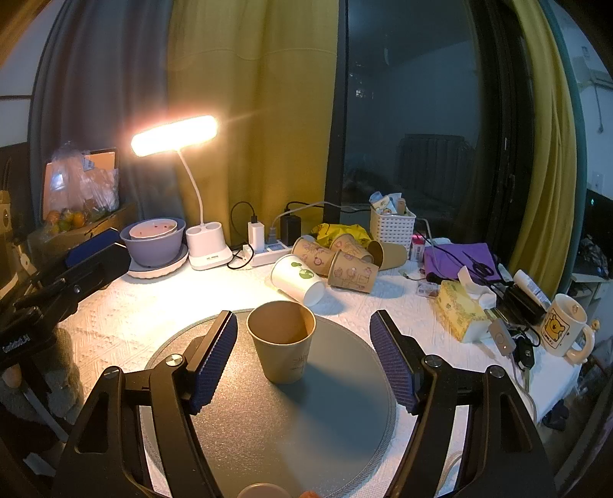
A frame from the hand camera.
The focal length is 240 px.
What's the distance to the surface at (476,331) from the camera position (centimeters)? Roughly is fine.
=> 28
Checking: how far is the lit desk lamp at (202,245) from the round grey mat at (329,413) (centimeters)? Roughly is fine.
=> 44
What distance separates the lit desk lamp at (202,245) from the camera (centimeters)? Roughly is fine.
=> 51
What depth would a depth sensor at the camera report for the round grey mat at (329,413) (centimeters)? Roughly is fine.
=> 21
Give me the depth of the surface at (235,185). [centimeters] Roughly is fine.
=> 52
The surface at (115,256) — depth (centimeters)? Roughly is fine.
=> 10
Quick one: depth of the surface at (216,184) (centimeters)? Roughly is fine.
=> 49
